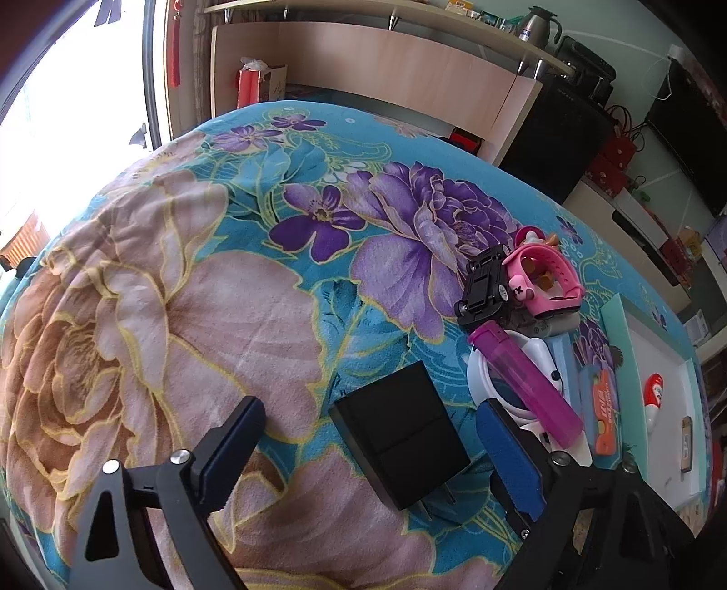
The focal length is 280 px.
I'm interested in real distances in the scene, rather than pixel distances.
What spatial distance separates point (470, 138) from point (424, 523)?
150.1 centimetres

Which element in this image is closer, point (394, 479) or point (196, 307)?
point (394, 479)

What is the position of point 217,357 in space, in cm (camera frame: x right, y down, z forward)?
(-7.4, 1.8, 12.1)

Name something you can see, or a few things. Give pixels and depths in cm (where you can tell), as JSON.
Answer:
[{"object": "black cabinet", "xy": [559, 136], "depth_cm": 75.8}, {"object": "floral blanket", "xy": [227, 272], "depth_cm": 14.4}, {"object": "shelf", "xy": [386, 68]}]

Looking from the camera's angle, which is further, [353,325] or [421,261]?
[421,261]

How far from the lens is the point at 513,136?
0.671 metres

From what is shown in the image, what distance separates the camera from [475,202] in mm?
252

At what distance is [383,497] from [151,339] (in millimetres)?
136

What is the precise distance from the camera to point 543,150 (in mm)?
844

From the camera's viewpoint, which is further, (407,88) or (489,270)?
(407,88)

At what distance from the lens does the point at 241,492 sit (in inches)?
3.73

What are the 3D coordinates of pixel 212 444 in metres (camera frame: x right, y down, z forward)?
(-0.049, 0.039, 0.072)

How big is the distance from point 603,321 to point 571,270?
0.125 metres

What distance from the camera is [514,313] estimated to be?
162mm

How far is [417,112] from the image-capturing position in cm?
116.3

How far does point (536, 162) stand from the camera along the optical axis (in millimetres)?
903

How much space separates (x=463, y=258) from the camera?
201 mm

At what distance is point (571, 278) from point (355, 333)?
153 mm
